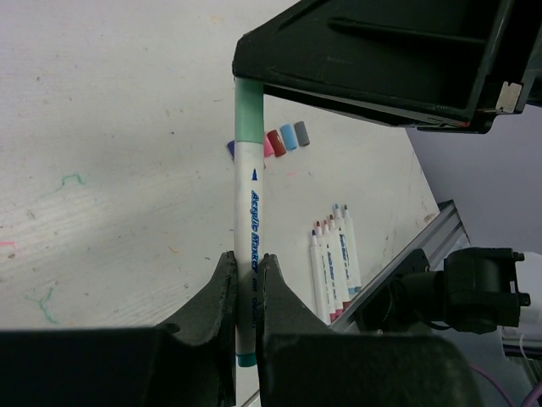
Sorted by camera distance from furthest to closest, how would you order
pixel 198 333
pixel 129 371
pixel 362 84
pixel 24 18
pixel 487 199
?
pixel 487 199, pixel 24 18, pixel 362 84, pixel 198 333, pixel 129 371

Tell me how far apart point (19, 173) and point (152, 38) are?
7.09 inches

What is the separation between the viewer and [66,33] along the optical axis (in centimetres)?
27.0

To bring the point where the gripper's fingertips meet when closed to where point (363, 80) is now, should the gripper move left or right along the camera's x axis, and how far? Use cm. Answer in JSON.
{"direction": "right", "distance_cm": 3.8}

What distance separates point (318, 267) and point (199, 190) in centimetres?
15.8

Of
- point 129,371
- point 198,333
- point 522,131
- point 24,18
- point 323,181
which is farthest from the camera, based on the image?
point 522,131

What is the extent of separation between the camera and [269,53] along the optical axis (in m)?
0.114

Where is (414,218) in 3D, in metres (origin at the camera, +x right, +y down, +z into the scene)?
(0.234, 0.021, 0.558)

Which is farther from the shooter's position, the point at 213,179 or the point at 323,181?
the point at 323,181

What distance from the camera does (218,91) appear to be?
1.171 ft

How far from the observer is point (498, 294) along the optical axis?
335 mm

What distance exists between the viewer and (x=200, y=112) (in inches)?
13.16

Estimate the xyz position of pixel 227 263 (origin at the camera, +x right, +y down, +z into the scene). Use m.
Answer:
(-0.019, 0.022, 0.125)

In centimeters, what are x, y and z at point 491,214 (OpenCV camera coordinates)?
(41.1, 1.5, 62.3)

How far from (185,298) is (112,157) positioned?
13.1cm

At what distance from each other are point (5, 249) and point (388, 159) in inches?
20.04

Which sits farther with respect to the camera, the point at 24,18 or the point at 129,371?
the point at 24,18

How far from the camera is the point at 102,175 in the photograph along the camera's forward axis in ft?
0.853

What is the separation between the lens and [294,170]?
0.400 m

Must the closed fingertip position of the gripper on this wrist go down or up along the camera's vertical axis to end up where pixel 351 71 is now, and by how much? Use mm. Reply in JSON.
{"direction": "up", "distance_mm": 70}

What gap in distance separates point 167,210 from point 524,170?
0.596 metres

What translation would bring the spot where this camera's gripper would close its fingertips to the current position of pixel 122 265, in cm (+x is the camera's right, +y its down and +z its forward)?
(-11.0, 2.1, 10.4)

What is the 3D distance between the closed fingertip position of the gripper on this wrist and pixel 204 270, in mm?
160

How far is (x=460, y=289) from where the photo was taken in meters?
0.358

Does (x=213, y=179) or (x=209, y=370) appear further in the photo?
(x=213, y=179)

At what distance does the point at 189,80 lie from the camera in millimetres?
336

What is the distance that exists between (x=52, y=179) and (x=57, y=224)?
33mm
